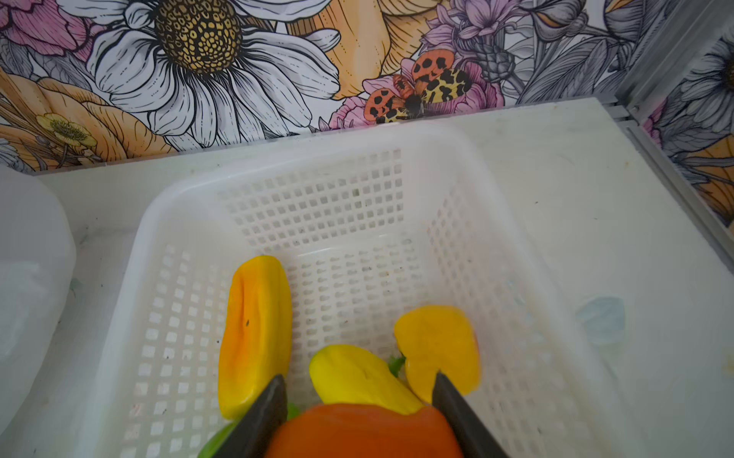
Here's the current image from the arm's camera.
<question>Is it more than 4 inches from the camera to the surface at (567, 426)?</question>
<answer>yes</answer>
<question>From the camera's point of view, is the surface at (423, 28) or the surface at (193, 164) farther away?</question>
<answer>the surface at (193, 164)</answer>
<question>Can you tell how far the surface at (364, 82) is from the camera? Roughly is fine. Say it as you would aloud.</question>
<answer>fourteen inches</answer>
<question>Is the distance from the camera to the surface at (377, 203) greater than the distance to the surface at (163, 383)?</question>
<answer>yes</answer>
